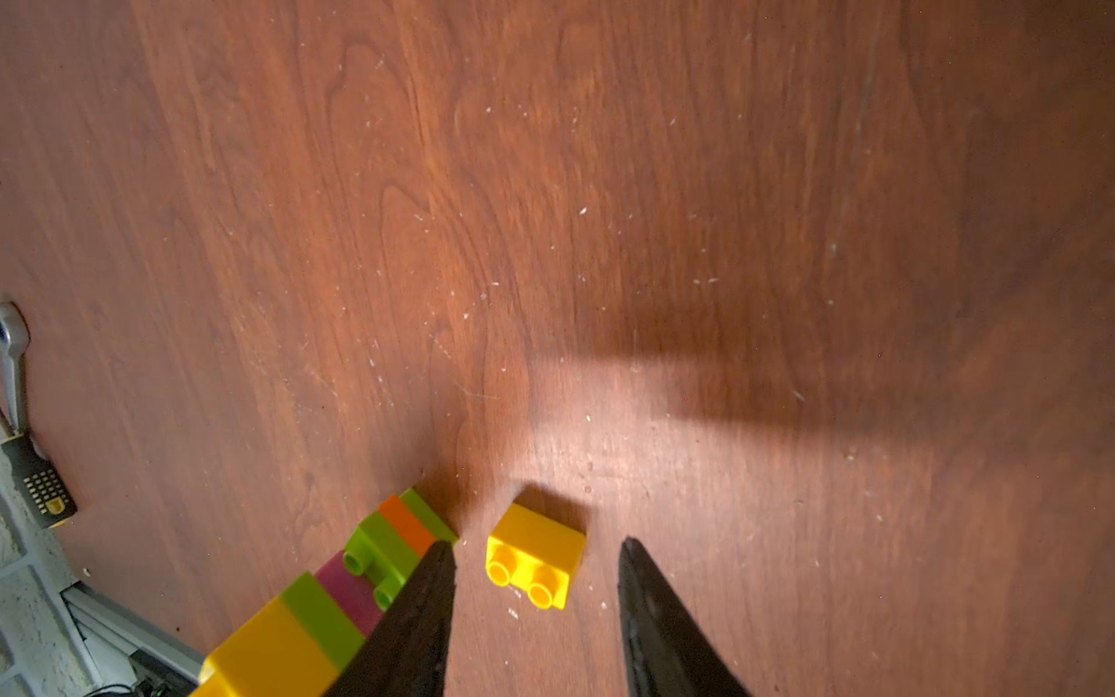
Query: If the toy blocks were moved to the other side of the loose yellow lego brick seen at (535, 564), which way would it travel in the picture, right or left?
Result: right
Query: A tool is carried from the toy blocks straight over to the loose yellow lego brick seen at (535, 564). Does it head left or right in the picture?
Result: right
